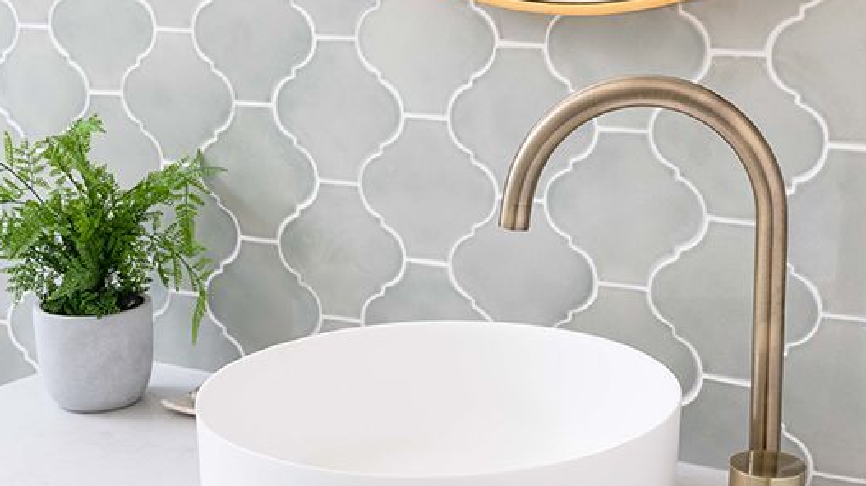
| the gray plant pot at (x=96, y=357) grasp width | 0.1 m |
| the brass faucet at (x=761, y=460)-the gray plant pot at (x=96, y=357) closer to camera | The brass faucet |
